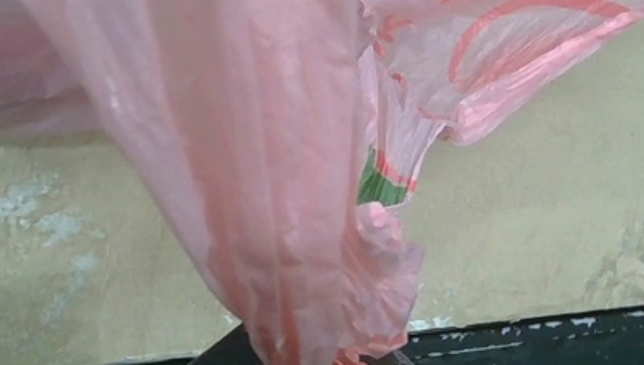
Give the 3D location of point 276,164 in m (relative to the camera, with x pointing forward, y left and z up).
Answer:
(0.085, 0.005, 0.002)

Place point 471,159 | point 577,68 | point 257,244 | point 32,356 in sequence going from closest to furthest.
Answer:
point 257,244
point 32,356
point 471,159
point 577,68

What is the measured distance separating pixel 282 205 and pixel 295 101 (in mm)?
13

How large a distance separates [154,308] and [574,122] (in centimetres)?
26.7

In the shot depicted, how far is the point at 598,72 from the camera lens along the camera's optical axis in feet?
1.386

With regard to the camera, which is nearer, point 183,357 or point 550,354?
point 183,357

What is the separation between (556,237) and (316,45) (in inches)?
14.03

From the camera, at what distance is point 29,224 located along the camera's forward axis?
0.303 m

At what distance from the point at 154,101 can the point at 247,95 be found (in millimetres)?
12

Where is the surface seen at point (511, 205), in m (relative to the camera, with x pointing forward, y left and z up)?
(0.396, -0.111, -0.013)

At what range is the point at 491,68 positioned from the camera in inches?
9.49

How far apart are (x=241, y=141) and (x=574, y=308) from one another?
0.373 metres

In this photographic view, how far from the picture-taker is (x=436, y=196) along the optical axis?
37.8 cm

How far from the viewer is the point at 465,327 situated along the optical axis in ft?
1.257

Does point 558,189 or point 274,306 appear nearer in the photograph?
point 274,306

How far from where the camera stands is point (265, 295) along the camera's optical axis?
87 mm

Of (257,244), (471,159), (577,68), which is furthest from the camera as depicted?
(577,68)

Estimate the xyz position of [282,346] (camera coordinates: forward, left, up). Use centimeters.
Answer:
(8.8, 0.5, -2.1)

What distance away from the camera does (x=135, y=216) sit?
32.0cm

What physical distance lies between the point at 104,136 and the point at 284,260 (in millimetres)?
250

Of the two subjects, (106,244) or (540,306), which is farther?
(540,306)

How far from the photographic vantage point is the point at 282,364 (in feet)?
0.283

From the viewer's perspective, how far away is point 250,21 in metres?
0.083
